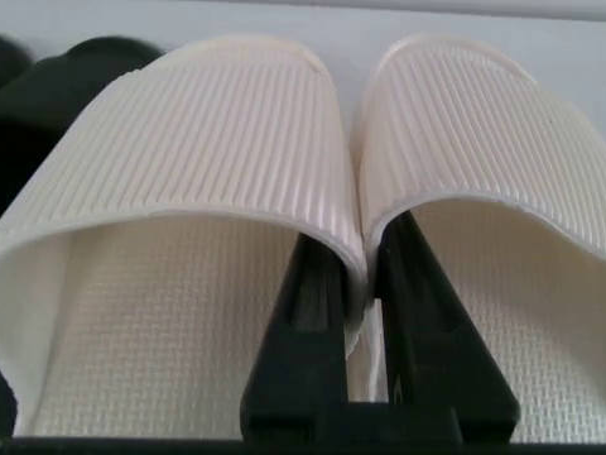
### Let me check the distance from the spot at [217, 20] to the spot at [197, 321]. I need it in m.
about 0.258 m

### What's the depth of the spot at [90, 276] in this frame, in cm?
about 14.4 cm

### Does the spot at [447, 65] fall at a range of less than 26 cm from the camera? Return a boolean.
true

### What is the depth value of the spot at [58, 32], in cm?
about 32.7 cm

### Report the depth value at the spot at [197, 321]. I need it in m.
about 0.142 m

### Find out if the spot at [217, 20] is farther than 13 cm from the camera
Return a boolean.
true

